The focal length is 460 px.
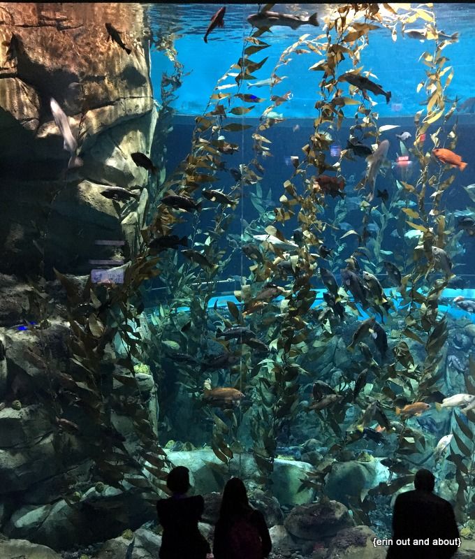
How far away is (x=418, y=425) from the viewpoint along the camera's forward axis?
885cm

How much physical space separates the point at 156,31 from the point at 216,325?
21.6 ft

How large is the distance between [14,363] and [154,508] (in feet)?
8.71

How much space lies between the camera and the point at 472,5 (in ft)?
26.5

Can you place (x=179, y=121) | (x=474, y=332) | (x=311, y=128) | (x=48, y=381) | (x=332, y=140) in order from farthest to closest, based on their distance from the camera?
(x=311, y=128) → (x=179, y=121) → (x=474, y=332) → (x=48, y=381) → (x=332, y=140)

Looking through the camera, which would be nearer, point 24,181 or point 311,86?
point 24,181

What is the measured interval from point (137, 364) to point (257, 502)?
2807 mm

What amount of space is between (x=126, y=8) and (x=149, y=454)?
626 centimetres

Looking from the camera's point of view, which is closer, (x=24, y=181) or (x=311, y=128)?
(x=24, y=181)

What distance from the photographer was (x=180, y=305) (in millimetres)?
8789

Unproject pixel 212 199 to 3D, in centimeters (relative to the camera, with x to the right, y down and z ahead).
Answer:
(-30, -94, 539)

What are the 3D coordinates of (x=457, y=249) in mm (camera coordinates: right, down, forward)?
(5006, -674, 10430)

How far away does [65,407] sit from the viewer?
623 cm

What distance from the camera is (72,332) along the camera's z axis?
5.71 m

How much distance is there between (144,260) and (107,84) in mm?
3177

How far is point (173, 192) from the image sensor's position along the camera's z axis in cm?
505

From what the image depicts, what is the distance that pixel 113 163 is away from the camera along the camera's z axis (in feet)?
22.1

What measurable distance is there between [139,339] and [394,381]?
10.6ft

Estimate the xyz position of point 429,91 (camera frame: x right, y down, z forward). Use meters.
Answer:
(2.37, -2.31, 5.64)

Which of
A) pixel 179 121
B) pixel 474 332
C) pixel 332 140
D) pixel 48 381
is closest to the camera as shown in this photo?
pixel 332 140

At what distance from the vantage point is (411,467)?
25.4 feet

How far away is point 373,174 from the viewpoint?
5.39m

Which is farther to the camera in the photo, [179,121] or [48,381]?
[179,121]
